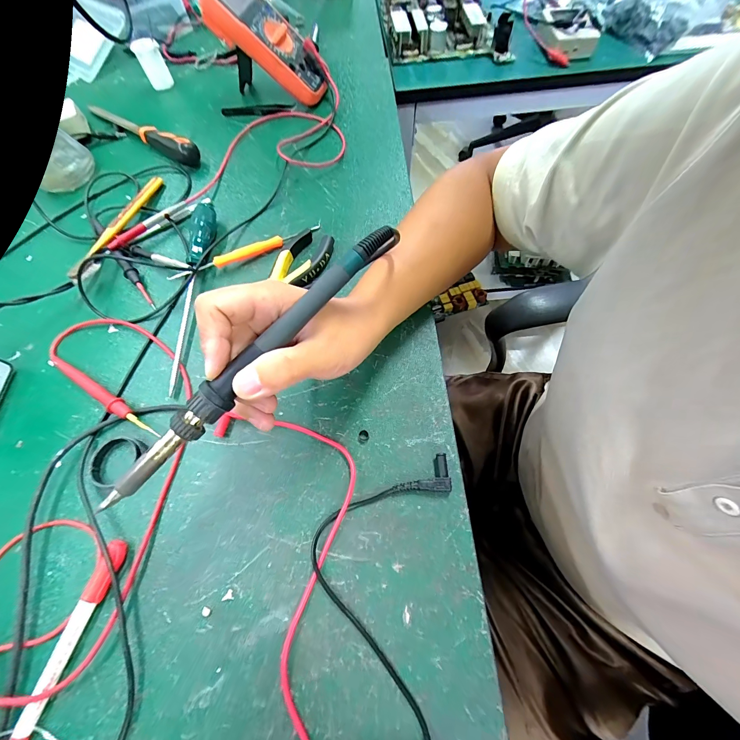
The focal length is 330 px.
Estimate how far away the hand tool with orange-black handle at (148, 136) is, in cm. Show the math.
Opposite edges: (90, 106), (200, 161)
Real size ≈ 17.6 cm
Apparent size = √((200 - 90)² + (161 - 106)²) = 123 px
Distance from the camera = focal length · real size / apparent size = 330 · 17.6 / 123 = 47.2 cm
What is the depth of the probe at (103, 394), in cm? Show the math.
Opposite edges: (49, 360), (160, 436)
Real size ≈ 12.6 cm
Apparent size = √((160 - 49)² + (436 - 360)²) = 135 px
Distance from the camera = focal length · real size / apparent size = 330 · 12.6 / 135 = 30.8 cm
